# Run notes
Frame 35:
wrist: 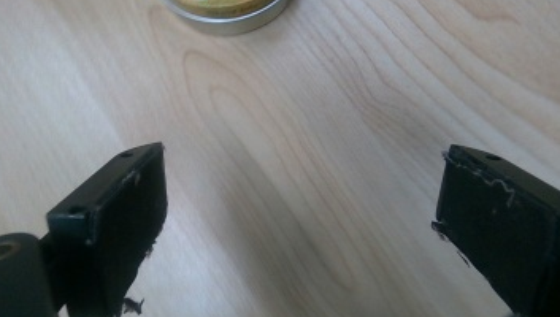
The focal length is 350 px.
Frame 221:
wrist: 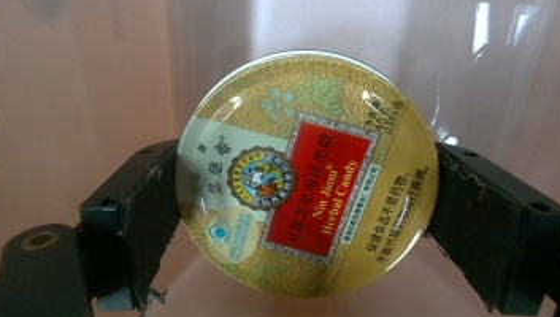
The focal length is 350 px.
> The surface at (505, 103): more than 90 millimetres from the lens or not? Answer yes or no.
yes
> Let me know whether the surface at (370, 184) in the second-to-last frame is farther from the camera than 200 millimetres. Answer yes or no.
no
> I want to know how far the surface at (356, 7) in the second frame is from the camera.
129 millimetres
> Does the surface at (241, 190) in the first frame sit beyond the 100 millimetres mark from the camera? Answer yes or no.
yes
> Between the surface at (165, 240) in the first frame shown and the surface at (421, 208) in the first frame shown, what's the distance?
111 millimetres
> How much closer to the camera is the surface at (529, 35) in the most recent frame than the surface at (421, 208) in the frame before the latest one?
24 millimetres
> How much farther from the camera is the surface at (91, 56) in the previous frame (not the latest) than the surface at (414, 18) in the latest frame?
30 millimetres
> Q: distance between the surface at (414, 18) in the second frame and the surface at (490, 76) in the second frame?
38 millimetres
